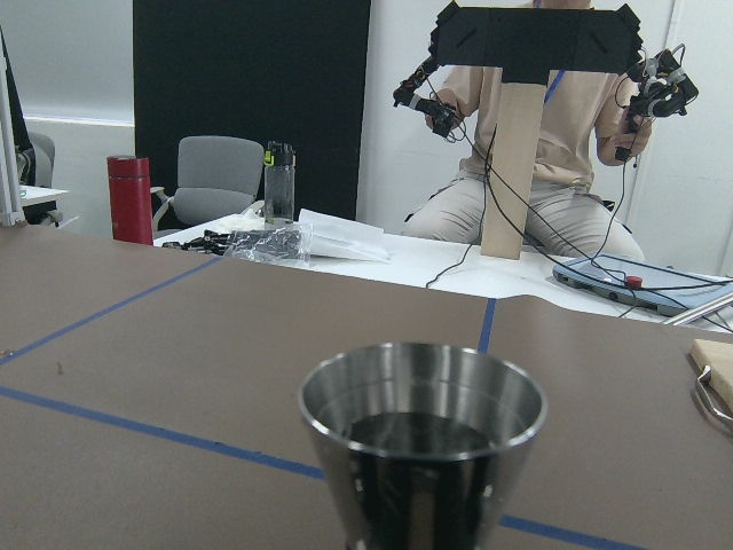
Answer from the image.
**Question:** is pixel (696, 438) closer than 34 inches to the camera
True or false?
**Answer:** true

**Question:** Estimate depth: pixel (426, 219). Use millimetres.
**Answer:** Roughly 1511 millimetres from the viewpoint.

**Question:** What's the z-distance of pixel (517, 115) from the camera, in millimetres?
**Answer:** Around 1189 millimetres.

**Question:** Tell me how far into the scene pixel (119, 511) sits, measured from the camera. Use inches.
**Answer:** About 12.3 inches.

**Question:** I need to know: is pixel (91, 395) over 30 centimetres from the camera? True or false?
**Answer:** true

